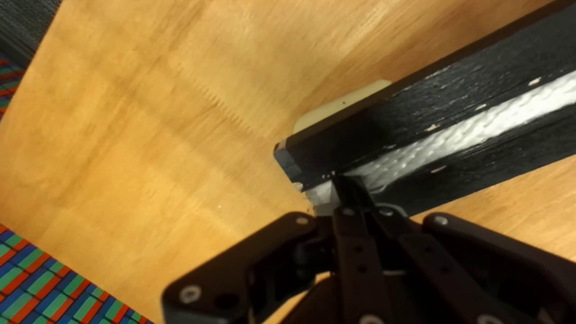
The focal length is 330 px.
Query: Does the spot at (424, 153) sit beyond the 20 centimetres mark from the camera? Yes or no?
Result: No
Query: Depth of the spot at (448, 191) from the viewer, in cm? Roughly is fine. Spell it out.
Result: Seventeen centimetres
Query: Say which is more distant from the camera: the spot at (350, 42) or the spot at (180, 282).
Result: The spot at (350, 42)
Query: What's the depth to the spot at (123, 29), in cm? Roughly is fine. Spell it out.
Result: Twenty centimetres
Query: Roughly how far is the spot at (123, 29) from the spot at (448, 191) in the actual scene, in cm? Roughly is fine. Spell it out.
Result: Twenty-one centimetres
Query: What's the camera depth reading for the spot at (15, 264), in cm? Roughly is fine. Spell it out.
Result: Fifty-six centimetres
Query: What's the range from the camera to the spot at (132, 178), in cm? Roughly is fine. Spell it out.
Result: Twenty-five centimetres
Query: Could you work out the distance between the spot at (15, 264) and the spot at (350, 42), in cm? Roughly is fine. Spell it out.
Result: Sixty-six centimetres
